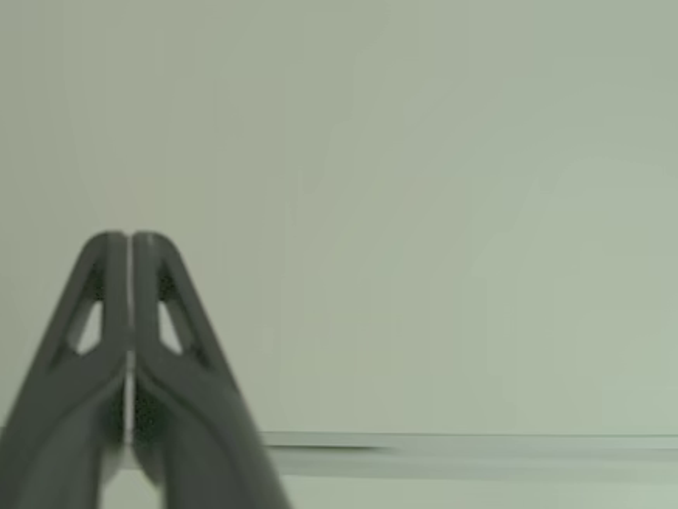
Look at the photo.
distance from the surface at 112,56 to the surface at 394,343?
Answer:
~398 millimeters.
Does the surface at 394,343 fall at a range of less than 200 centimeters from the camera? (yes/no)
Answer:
Yes.
